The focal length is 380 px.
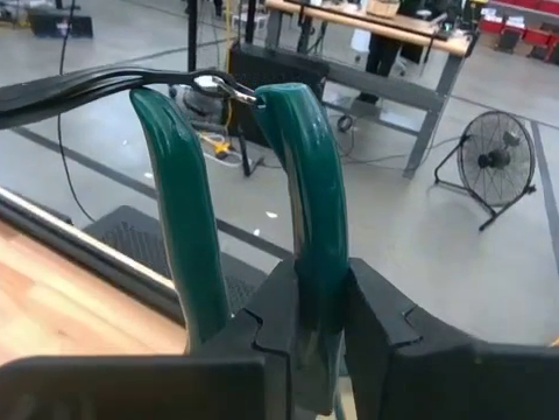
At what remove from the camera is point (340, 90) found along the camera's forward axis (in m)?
2.855

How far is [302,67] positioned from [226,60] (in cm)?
46.8

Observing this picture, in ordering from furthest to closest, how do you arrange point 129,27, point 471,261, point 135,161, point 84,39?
point 129,27 > point 84,39 > point 135,161 > point 471,261

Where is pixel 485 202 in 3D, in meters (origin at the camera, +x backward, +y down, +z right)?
(-2.197, -0.044, 1.207)

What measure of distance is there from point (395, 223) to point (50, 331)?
1.927 m

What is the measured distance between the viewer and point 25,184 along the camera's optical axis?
1858 mm

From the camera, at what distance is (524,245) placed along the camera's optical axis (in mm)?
2075

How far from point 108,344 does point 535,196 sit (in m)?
2.933

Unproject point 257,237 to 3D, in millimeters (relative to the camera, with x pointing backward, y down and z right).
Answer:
(-1800, 131, -103)

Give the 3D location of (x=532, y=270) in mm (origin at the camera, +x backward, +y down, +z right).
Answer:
(-1907, 307, 1297)

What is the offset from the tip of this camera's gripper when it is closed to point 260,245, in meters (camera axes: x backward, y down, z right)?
(-1.648, 0.146, -0.100)

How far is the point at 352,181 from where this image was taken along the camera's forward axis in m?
2.358

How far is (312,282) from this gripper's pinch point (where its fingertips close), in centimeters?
1.9

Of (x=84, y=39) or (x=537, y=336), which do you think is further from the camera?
(x=84, y=39)

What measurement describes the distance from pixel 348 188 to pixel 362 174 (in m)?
0.219

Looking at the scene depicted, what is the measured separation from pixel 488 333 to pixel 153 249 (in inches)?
57.27

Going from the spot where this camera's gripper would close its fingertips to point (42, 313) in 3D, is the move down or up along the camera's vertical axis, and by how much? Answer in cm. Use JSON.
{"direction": "down", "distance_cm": 7.8}

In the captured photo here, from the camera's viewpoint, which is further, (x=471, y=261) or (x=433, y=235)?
(x=433, y=235)

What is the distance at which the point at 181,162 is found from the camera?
0.089m

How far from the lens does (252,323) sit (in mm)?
67

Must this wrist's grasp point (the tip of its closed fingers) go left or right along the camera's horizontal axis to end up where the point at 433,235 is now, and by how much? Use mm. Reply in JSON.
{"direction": "right", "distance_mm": 824}

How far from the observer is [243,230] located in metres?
1.824

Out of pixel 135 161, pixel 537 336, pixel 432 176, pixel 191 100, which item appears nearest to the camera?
pixel 537 336

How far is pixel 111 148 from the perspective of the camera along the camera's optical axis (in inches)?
89.14

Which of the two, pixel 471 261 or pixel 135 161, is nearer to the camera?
pixel 471 261

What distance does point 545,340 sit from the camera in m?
1.550

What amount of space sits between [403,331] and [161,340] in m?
0.331
